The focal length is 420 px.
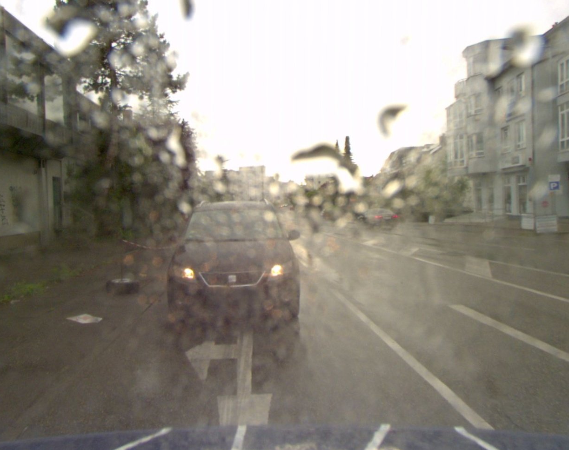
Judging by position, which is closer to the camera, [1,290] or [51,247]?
[1,290]

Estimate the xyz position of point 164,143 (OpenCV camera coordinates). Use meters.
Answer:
(-8.30, -5.53, 27.81)

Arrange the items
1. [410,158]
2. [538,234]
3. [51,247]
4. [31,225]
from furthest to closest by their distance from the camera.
[410,158], [538,234], [51,247], [31,225]

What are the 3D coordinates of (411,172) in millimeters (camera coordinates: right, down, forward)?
(17402, -7493, 61890)

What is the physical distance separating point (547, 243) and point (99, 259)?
16.1 metres

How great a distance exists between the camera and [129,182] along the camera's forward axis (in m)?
20.8

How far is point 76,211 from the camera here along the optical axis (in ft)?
62.2

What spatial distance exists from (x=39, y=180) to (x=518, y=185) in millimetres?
26707

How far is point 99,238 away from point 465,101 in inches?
1096

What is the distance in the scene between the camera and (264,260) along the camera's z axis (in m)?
5.69

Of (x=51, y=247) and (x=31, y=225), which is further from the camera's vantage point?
(x=51, y=247)

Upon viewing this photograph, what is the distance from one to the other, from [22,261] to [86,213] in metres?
6.36

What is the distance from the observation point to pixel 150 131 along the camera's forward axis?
27.2 metres

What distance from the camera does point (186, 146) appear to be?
29175 mm

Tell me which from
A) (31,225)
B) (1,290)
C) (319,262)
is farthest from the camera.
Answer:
(31,225)

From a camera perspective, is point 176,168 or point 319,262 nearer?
point 319,262

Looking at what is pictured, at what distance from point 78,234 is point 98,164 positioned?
18.3 feet

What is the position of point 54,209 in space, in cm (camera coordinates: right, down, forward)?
(-982, -67, 1701)

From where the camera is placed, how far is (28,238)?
49.8 feet

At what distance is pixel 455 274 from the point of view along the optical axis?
10047 millimetres

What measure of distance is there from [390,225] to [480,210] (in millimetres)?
10831

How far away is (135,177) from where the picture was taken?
21.1 metres

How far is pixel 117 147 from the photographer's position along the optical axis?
19503 millimetres
